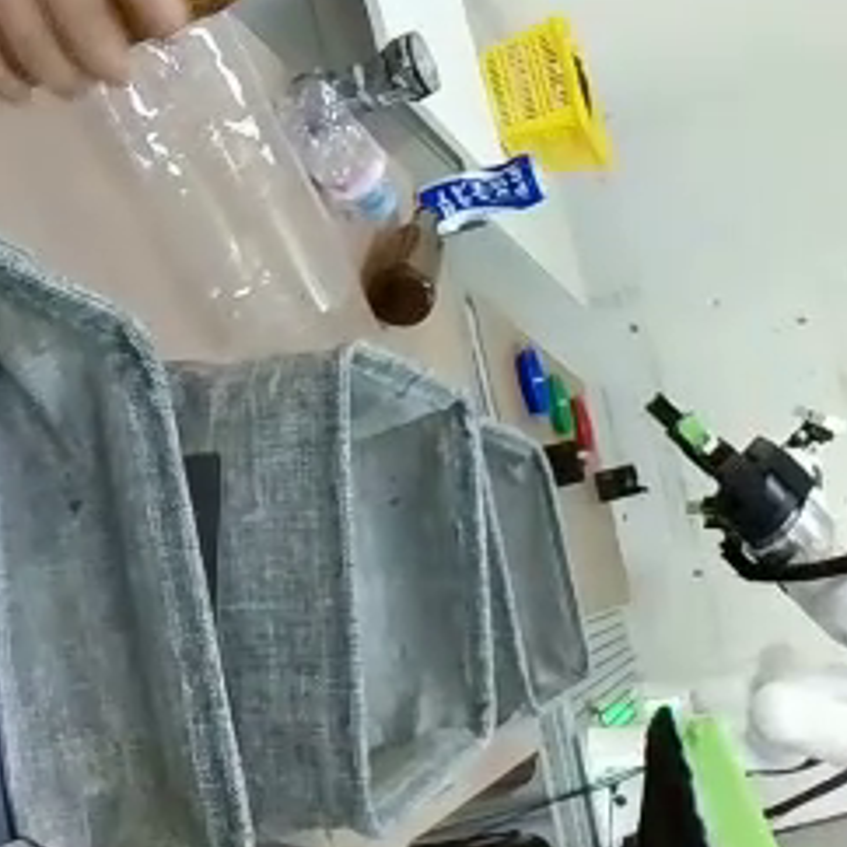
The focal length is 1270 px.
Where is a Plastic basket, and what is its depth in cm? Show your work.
Position in the image: (533, 75)
Endpoints: (518, 38), (566, 169)
Size in pixels = √((566 - 518)² + (169 - 38)²) = 140 px
Real size ≈ 27.3 cm
Distance = focal length · real size / size in pixels = 1270 · 27.3 / 140 = 247.7 cm
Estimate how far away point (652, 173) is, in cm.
354.3
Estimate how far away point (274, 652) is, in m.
0.520
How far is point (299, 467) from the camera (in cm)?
52.5
